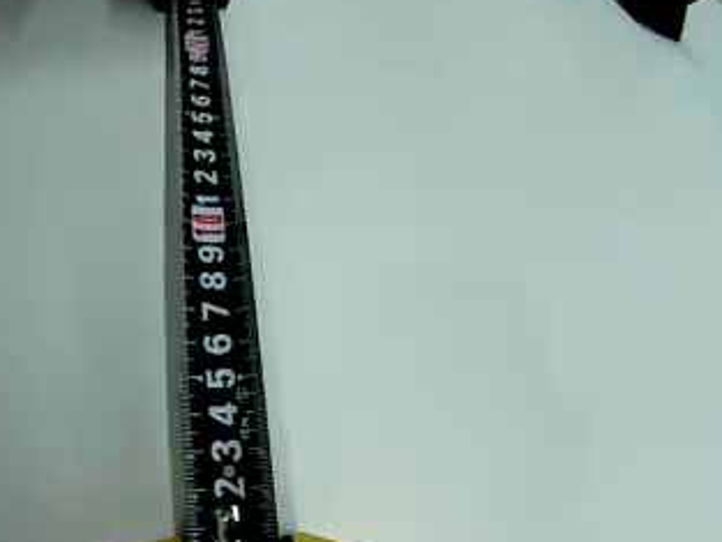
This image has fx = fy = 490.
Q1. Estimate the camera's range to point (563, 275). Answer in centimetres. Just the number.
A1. 18.8

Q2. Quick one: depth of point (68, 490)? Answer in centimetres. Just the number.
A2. 11.1

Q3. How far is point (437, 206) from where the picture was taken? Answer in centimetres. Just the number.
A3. 18.7

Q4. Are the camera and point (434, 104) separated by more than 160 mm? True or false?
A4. True.

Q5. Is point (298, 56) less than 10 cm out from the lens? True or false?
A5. False.

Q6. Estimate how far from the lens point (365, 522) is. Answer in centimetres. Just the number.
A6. 12.9

